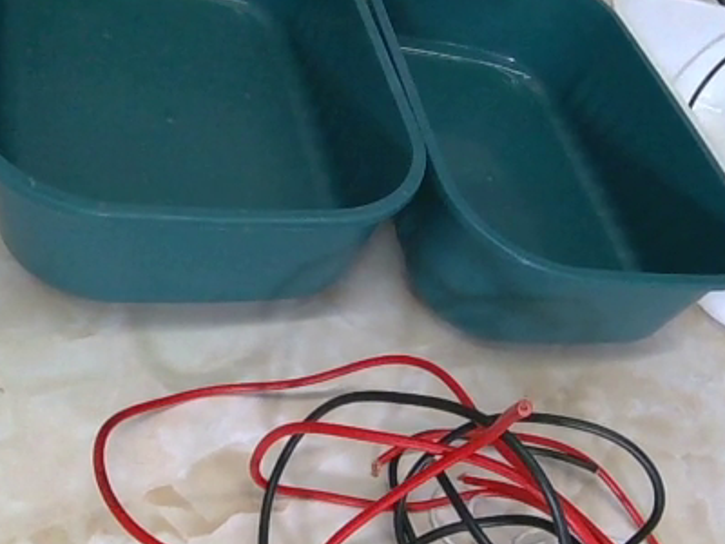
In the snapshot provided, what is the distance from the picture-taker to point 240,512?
0.234m

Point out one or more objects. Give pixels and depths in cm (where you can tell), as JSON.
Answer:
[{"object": "cables", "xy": [493, 539]}, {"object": "tub", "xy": [173, 97], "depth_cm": 35.3}]

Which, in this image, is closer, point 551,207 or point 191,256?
point 191,256

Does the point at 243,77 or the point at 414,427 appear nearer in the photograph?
the point at 414,427

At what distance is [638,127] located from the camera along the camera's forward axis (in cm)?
39.7

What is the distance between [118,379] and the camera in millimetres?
251

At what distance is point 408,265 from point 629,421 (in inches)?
4.81

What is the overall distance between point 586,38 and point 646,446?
9.90 inches

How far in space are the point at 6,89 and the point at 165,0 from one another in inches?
4.71

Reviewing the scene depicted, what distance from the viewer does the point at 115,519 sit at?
0.219 metres

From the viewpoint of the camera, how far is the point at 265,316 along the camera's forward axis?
0.951 feet

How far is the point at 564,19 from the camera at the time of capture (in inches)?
17.52

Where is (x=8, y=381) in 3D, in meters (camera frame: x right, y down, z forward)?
(-0.120, 0.037, 0.238)

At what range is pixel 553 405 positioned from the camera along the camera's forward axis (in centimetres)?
30.9

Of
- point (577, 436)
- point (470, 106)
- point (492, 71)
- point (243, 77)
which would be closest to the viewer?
point (577, 436)

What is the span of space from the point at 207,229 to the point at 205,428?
7.3 cm

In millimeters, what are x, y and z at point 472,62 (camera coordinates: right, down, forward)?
(69, -131, 462)

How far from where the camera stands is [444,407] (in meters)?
0.267
